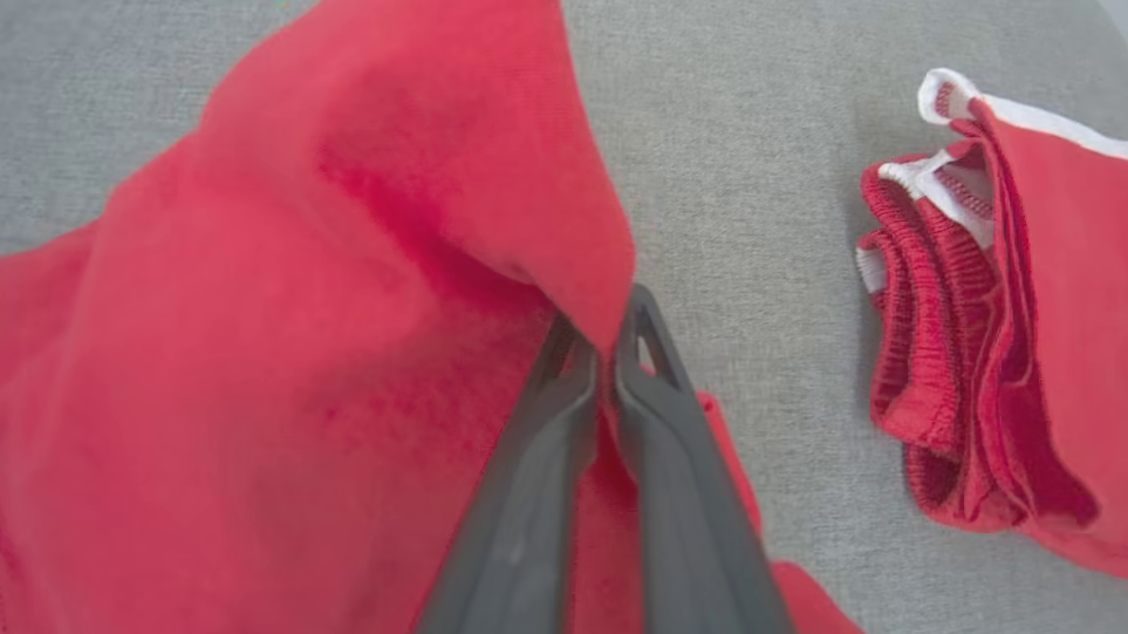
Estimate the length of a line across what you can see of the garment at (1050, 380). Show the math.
True size ≈ 17.0 cm
Opposite edges: (960, 75), (1106, 571)
Apparent size = √((1106 - 960)² + (571 - 75)²) = 517 px
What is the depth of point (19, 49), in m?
0.19
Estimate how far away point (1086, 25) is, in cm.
30.7
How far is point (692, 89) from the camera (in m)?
0.23
